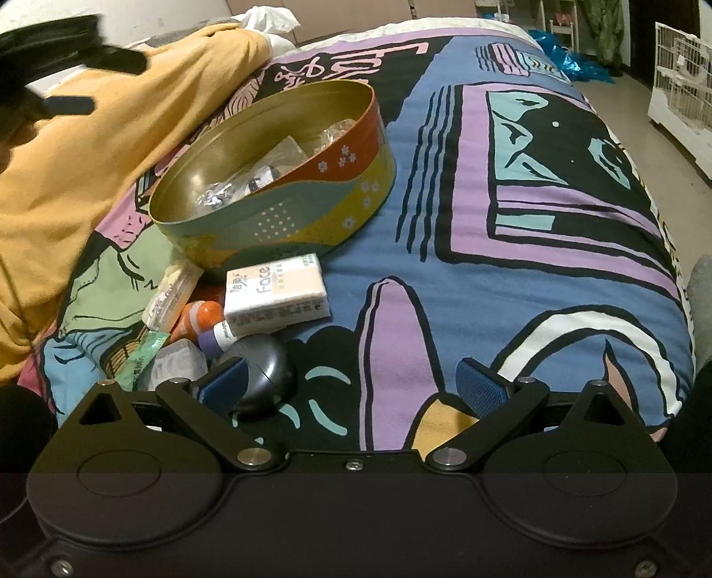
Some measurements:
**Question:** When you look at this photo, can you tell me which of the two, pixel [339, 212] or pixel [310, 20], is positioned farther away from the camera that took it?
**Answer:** Pixel [310, 20]

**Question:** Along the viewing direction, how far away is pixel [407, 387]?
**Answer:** 0.190m

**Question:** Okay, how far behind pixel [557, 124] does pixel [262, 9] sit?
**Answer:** 0.594m

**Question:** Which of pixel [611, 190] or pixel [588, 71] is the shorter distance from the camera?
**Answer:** Pixel [611, 190]

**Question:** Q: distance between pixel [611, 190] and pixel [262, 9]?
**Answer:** 1.284m

